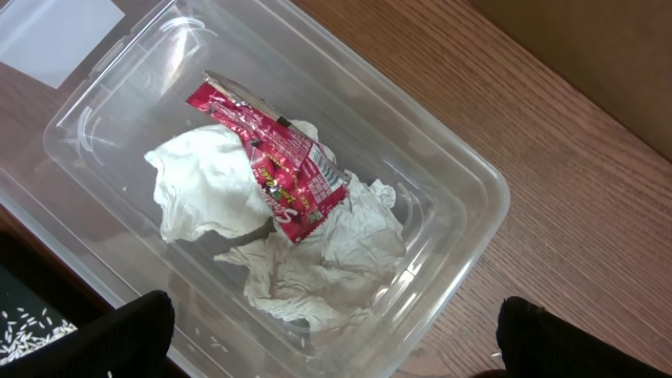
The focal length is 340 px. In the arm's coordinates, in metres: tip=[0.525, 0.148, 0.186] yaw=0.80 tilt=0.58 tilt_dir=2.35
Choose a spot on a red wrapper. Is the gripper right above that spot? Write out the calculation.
Red wrapper: pixel (301, 182)
Going straight down, the gripper lands at: (331, 261)
Error right in the image ≈ -0.022 m
Error up in the image ≈ 0.058 m
Image right, in the arm's axes = (cos(yaw), sin(yaw)) = (cos(0.80), sin(0.80)) = (0.697, 0.717)
Image up, in the arm's axes = (-sin(yaw), cos(yaw)) = (-0.717, 0.697)
Move = error right * image right + error up * image up = -0.022 * (0.697, 0.717) + 0.058 * (-0.717, 0.697) = (-0.057, 0.025) m
New position = tip + move = (0.525, 0.148) + (-0.057, 0.025) = (0.468, 0.173) m
Length of the move = sqrt((-0.057)^2 + 0.025^2) = 0.062 m
Lined up (within 0.02 m)? 0.062 >= 0.02, so no
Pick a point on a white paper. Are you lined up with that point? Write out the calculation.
White paper: pixel (53, 29)
Going straight down, the gripper lands at: (331, 261)
Error right in the image ≈ -0.202 m
Error up in the image ≈ 0.162 m
Image right, in the arm's axes = (cos(yaw), sin(yaw)) = (cos(0.80), sin(0.80)) = (0.697, 0.717)
Image up, in the arm's axes = (-sin(yaw), cos(yaw)) = (-0.717, 0.697)
Move = error right * image right + error up * image up = -0.202 * (0.697, 0.717) + 0.162 * (-0.717, 0.697) = (-0.257, -0.032) m
New position = tip + move = (0.525, 0.148) + (-0.257, -0.032) = (0.268, 0.116) m
Length of the move = sqrt((-0.257)^2 + (-0.032)^2) = 0.259 m
Lined up (within 0.02 m)? 0.259 >= 0.02, so no
